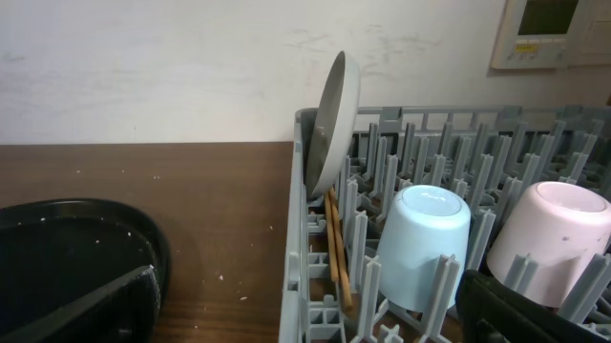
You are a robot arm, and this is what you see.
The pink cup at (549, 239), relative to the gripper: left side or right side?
Right
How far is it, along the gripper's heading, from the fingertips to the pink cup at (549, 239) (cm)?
12.0 centimetres
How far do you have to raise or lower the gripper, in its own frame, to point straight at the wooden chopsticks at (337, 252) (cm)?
13.5 centimetres down
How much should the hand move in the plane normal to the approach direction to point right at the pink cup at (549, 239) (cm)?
18.7 centimetres right / 7.3 centimetres down
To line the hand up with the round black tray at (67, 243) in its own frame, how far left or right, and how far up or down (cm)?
28.4 centimetres left / 16.1 centimetres down
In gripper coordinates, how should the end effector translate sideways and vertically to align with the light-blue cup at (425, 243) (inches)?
3.5 inches right / 2.8 inches down
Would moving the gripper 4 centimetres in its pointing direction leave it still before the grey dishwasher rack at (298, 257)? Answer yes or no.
Yes
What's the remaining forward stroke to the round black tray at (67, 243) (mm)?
224 millimetres
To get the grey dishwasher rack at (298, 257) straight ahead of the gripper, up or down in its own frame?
Down
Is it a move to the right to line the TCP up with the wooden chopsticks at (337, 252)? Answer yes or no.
Yes
